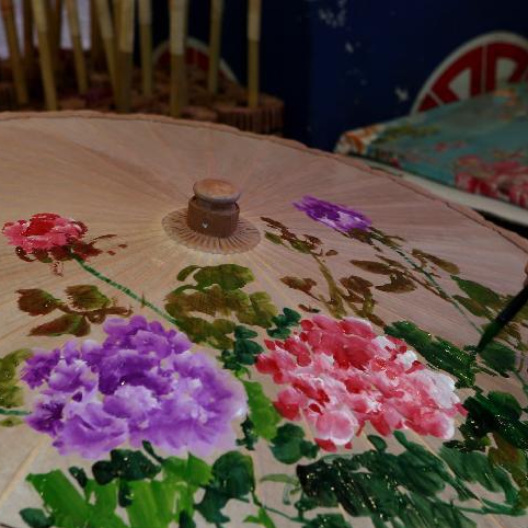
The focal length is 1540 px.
How wide does the hand have to open to take the wooden umbrella hub at x=213, y=220? -> Roughly 0.08 metres.
What's the depth to the wooden umbrella hub at x=213, y=220? -> Roughly 1.35 metres.
